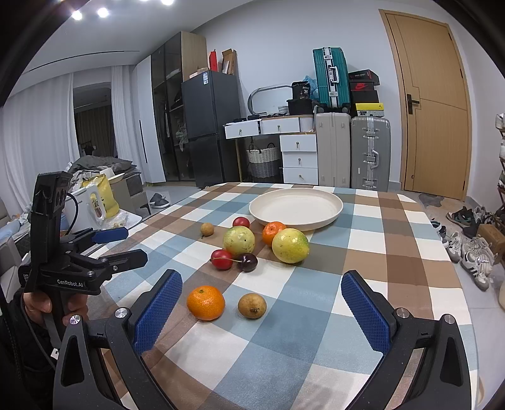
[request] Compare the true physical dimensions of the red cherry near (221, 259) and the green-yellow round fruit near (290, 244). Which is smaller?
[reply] The red cherry
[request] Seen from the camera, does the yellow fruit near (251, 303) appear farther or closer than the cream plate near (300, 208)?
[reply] Closer
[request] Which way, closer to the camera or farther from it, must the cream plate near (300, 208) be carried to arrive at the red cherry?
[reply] Closer
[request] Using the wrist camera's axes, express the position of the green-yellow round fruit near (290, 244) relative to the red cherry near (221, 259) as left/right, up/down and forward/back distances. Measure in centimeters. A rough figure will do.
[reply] Right: 9 centimetres, up: 2 centimetres, back: 1 centimetre
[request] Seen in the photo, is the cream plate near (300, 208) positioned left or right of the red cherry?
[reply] Right
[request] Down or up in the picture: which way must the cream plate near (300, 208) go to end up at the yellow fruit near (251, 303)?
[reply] Down
